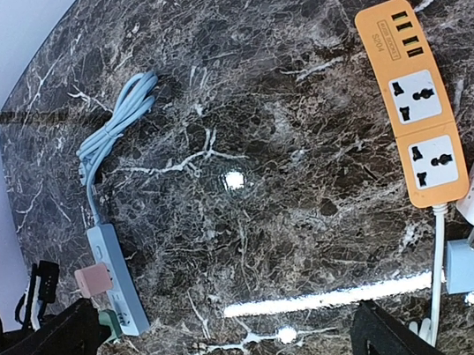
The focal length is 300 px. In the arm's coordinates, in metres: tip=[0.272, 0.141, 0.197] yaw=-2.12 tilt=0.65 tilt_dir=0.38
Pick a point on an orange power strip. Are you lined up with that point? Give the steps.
Orange power strip: at (399, 53)
Going straight down, the gripper lands at: (338, 211)
Offset right in the image ≈ 0.055 m
Offset up in the image ≈ 0.129 m
Image right, in the arm's axes = (cos(yaw), sin(yaw)) = (cos(-2.12), sin(-2.12)) = (-0.522, -0.853)
Image up, in the arm's axes = (-sin(yaw), cos(yaw)) = (0.853, -0.522)
Move = offset right × image right + offset up × image up = 0.055 × (-0.522, -0.853) + 0.129 × (0.853, -0.522) = (0.081, -0.114) m
Target = tip + move = (0.272, 0.141) + (0.081, -0.114) = (0.353, 0.027) m
Length of the move = √(0.081² + (-0.114)²) = 0.140 m
Lined up (within 0.02 m)? 0.140 ≥ 0.02, so no
